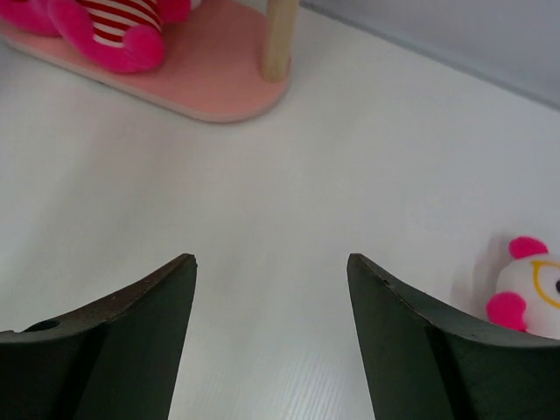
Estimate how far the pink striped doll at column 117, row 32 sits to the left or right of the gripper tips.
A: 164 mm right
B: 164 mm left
B
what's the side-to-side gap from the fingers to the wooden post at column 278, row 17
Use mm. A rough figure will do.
3 mm right
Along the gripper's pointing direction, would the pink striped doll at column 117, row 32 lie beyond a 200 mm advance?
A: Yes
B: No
A
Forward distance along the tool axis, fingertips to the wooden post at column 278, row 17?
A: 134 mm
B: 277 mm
B
